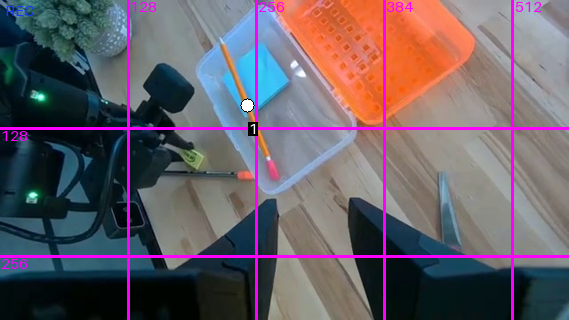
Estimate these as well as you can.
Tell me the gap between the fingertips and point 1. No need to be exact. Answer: Approx. 11 inches.
